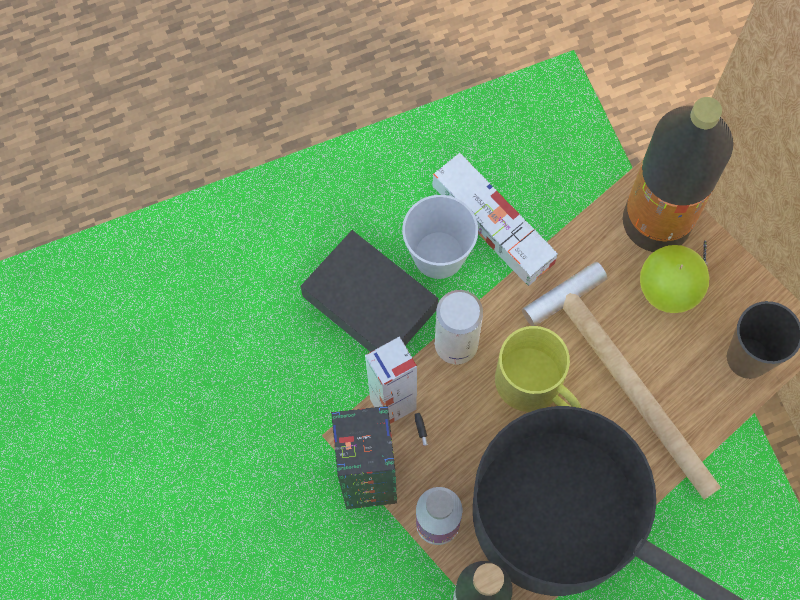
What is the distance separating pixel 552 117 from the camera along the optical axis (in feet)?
5.87

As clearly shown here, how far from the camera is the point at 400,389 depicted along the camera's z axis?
60.46 inches

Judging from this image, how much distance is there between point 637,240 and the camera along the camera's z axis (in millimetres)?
1719

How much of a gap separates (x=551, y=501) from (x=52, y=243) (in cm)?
69.8

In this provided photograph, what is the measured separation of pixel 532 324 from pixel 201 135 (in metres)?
1.10

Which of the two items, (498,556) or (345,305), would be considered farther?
(345,305)

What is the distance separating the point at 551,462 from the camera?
5.383ft

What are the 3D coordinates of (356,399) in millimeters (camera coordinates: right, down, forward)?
(-53, 120, 1673)

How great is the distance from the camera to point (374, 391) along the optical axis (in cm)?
158.1

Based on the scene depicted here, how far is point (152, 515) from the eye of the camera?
5.349ft

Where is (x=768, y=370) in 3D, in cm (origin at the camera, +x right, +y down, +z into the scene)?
(43.3, 8.3, 162.4)

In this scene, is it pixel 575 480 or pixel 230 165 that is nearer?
pixel 575 480

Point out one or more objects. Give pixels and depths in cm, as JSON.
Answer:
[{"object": "mug", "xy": [533, 370], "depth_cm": 167.7}, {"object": "box", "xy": [496, 220], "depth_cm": 170.2}]

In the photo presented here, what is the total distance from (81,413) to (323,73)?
1137 millimetres

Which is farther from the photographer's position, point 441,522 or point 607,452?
point 607,452

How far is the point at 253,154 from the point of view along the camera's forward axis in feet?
8.44

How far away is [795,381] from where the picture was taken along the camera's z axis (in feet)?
7.60

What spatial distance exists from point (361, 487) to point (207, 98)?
128.7 cm
